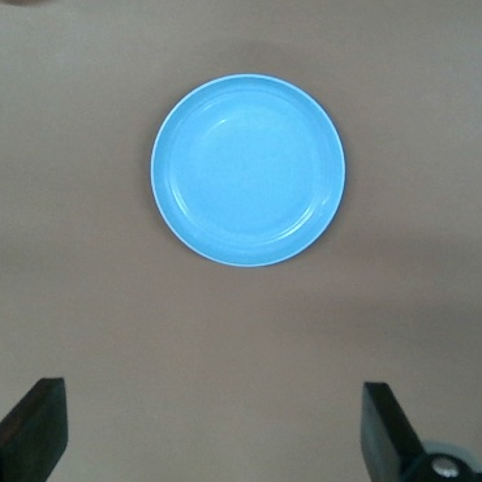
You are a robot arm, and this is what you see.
<question>How far are you from the blue plate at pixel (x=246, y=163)? Measure from the fingertips.</question>
<answer>About 15.1in</answer>
